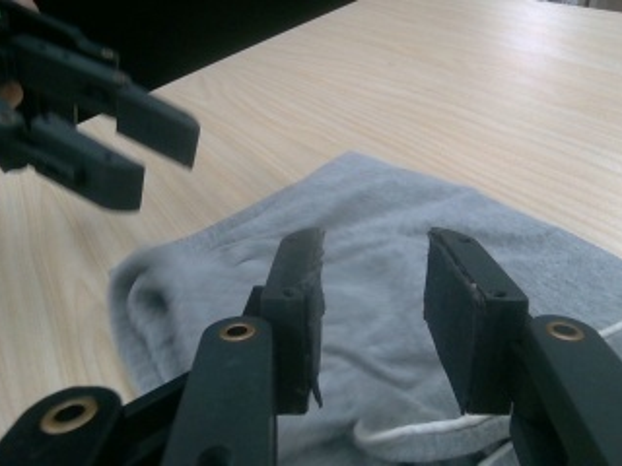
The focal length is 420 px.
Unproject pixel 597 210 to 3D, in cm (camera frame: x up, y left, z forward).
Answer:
(1.3, -16.6, 23.3)

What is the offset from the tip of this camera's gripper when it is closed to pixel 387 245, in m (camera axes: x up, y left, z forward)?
(0.000, -0.027, 0.118)

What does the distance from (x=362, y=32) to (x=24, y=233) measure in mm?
392

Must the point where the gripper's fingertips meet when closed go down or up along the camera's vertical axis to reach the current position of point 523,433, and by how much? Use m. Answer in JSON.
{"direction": "down", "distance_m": 0.024}

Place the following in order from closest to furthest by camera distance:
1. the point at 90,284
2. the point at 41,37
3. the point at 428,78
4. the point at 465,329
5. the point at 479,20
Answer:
the point at 465,329
the point at 41,37
the point at 90,284
the point at 428,78
the point at 479,20

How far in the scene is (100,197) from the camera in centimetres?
16.3

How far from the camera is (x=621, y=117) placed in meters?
0.29

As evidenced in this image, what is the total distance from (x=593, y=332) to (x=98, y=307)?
0.26 m

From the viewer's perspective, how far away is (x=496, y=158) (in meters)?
0.28

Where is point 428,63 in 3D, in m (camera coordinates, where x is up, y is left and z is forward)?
(0.164, -0.114, 0.400)

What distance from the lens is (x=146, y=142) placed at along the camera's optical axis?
199mm

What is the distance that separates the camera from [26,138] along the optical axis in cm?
15.6

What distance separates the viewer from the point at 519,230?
8.35 inches

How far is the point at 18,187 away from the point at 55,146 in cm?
27.9

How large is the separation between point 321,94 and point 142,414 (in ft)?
1.21

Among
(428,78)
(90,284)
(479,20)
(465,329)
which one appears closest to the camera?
(465,329)

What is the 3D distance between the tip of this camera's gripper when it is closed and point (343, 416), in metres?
0.09

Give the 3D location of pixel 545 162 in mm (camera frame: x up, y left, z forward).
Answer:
(47, -155, 270)

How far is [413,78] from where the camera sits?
38.3 cm

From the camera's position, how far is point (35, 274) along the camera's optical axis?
29.3 centimetres

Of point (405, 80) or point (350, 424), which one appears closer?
point (350, 424)

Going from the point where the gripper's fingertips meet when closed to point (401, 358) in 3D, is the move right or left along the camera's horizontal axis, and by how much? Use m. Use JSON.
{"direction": "right", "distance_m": 0.024}

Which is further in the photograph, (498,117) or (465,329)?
(498,117)

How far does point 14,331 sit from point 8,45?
162 millimetres

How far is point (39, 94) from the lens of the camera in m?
0.21

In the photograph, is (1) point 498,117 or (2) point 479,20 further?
(2) point 479,20

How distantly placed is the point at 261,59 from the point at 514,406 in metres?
0.48
